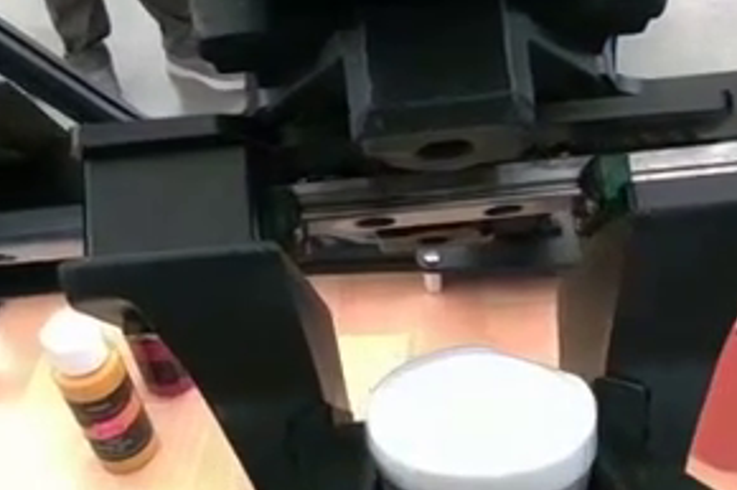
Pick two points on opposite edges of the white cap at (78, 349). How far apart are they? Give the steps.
True size: about 3.2 cm
Opposite edges: (59, 312), (89, 371)
Apparent size = sqrt((89 - 59)^2 + (371 - 312)^2) = 66 px
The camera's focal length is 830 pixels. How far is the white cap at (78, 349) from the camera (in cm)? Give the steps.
Distance from the camera = focal length * true size / apparent size = 830 * 3.2 / 66 = 40.2 cm
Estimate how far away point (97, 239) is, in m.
0.099
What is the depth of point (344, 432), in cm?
10.2
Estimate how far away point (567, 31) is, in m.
0.105
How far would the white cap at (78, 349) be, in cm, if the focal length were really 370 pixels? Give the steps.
Distance from the camera = focal length * true size / apparent size = 370 * 3.2 / 66 = 17.9 cm
